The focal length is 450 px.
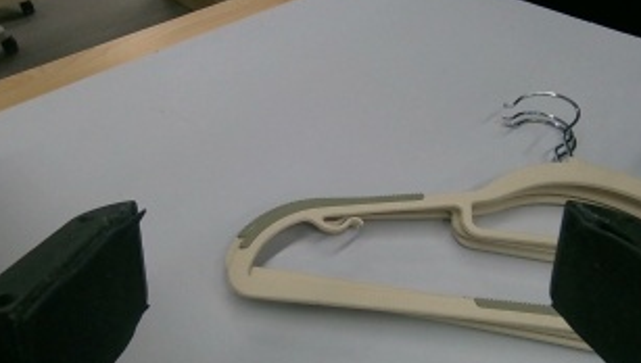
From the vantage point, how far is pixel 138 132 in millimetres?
363

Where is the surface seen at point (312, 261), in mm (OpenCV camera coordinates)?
(-5, 49, 275)

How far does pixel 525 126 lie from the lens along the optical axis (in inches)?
14.97

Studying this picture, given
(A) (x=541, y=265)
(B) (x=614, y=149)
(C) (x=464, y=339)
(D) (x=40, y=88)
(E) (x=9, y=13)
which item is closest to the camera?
(C) (x=464, y=339)

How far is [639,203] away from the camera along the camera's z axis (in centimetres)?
30.3

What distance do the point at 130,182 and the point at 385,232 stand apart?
183 mm

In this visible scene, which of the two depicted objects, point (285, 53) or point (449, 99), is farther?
point (285, 53)

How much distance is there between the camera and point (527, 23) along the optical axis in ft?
1.689

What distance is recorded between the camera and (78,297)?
0.222ft

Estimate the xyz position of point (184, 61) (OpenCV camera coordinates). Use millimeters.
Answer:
(-134, -118, 443)

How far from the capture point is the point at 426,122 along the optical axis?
0.381 metres

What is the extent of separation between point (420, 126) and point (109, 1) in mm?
2011

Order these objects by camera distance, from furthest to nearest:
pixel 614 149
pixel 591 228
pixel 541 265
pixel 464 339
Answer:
pixel 614 149 > pixel 541 265 > pixel 464 339 > pixel 591 228

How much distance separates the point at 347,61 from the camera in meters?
0.449

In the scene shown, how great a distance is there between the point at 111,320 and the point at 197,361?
0.166 metres

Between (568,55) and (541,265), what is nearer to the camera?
(541,265)

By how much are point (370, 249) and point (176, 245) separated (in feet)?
0.400

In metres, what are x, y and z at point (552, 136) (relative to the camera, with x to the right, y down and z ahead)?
(0.185, -0.036, 0.370)

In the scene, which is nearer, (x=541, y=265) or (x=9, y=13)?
(x=541, y=265)

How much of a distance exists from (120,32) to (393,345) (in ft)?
6.043

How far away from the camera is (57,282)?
0.209ft

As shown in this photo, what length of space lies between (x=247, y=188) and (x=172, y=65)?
0.630ft

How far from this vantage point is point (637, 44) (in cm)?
48.3
